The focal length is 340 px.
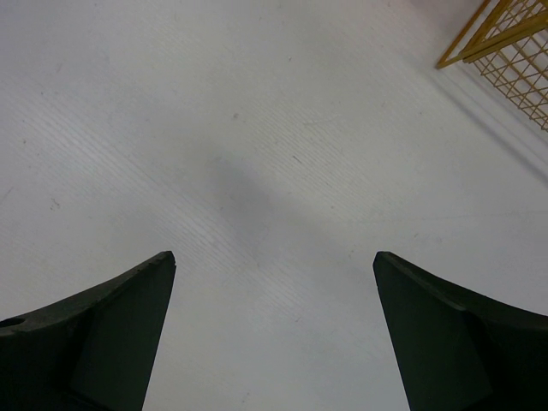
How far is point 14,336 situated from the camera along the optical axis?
61 mm

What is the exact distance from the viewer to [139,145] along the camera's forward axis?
27.7 centimetres

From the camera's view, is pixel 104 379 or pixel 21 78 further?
pixel 21 78

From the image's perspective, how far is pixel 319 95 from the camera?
28.1cm

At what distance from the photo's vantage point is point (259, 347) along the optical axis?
0.310 meters

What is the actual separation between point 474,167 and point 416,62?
0.106 meters

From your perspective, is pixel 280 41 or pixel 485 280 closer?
pixel 280 41

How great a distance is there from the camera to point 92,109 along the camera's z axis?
270mm

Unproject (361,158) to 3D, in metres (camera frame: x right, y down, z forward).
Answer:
(0.072, -0.042, 0.291)

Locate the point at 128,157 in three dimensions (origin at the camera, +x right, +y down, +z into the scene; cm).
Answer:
(-12.4, -4.2, 27.7)

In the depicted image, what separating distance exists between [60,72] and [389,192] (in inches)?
11.37

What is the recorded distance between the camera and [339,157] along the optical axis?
29.0 centimetres

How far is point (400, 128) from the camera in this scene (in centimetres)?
29.0

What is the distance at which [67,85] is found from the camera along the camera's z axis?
0.266m

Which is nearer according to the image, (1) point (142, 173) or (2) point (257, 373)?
(1) point (142, 173)

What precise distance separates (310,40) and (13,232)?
29.4 centimetres

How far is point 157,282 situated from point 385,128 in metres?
0.233

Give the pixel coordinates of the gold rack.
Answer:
(514, 44)
